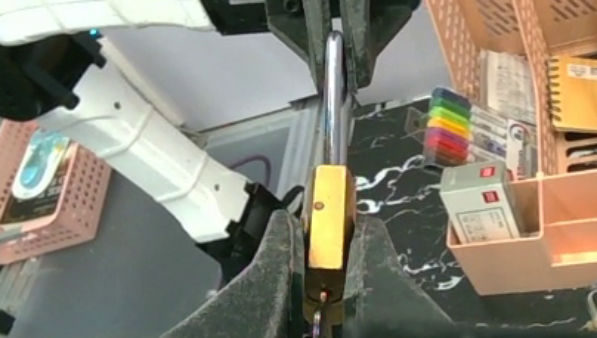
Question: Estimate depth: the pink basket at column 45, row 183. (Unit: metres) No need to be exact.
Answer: Around 1.05 metres.

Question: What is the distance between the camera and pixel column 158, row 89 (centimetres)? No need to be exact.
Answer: It's about 98 centimetres away.

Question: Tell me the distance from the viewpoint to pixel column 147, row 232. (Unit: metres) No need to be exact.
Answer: Maybe 0.94 metres.

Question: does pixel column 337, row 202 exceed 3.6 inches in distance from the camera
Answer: yes

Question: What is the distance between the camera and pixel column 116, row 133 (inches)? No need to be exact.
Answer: Looks like 22 inches.

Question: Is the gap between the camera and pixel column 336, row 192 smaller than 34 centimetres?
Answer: yes

